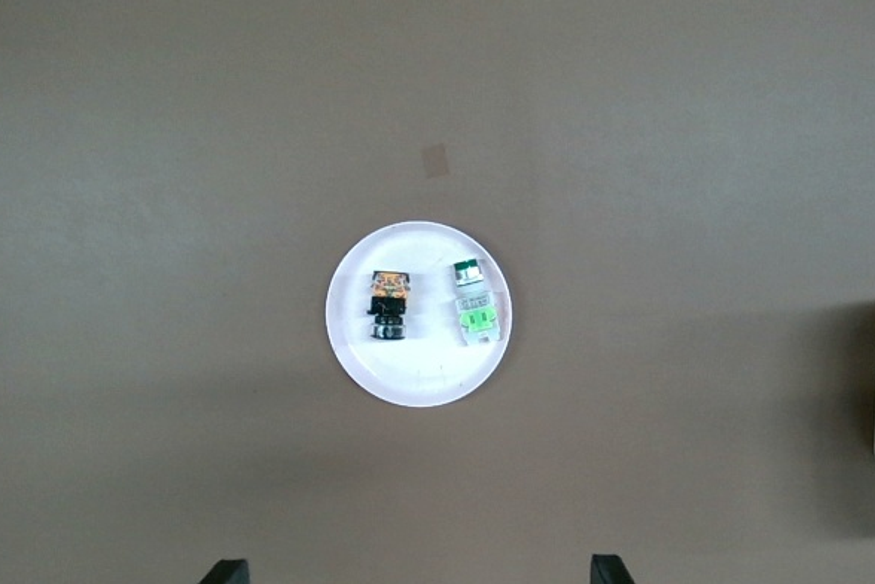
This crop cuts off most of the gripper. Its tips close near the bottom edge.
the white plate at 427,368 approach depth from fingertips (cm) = 43.6
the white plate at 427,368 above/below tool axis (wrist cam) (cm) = up: 0.7
